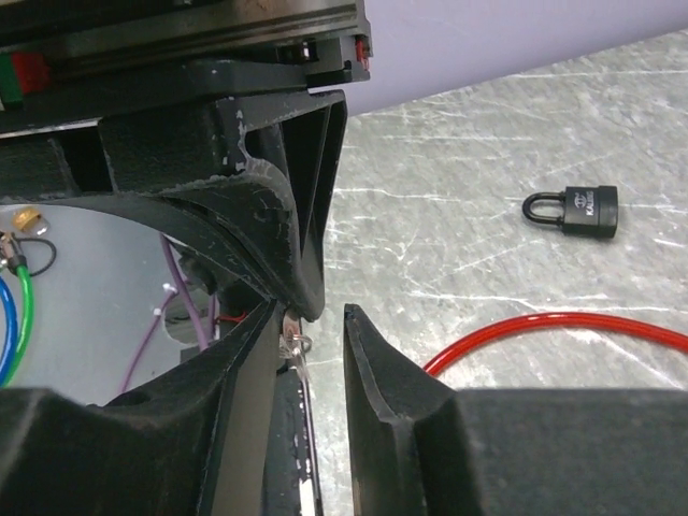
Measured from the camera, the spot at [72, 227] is 645 mm away.
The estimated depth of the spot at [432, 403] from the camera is 74 mm.
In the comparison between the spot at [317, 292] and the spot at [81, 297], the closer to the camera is the spot at [317, 292].
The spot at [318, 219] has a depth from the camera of 169 mm.
